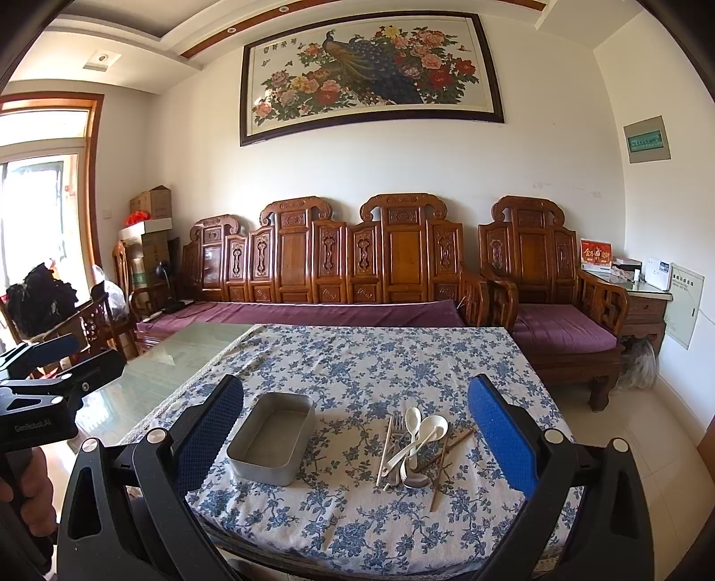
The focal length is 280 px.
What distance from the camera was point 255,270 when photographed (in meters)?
1.815

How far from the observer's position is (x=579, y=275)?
1.279 meters

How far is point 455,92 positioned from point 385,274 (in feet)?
4.207

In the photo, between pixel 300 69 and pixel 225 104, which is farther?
pixel 225 104

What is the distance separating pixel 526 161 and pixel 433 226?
2.590ft

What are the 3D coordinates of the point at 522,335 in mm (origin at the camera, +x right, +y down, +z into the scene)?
(698, 143, 1002)

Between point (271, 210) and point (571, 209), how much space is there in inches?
79.93

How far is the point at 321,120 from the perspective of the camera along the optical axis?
1515mm

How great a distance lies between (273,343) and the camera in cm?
92.6

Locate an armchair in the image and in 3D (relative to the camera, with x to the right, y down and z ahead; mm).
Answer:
(550, 291), at (1193, -65, 1388)

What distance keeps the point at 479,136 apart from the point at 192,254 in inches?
89.29

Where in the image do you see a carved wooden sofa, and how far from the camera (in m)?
(335, 259), 1.685 m

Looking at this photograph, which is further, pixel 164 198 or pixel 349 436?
pixel 164 198

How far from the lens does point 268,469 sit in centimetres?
36.5

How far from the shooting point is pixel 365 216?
1.625m

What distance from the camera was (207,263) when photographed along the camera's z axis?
1918 millimetres

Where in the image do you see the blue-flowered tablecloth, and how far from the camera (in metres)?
(358, 358), 0.812 metres

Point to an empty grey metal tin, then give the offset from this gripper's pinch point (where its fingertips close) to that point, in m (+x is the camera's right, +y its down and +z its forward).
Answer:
(274, 438), offset (-0.168, 0.243, 0.366)

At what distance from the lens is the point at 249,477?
383 millimetres

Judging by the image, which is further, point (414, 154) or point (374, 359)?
point (414, 154)

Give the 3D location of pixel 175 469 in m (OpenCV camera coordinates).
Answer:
(-0.055, 0.051, 0.059)
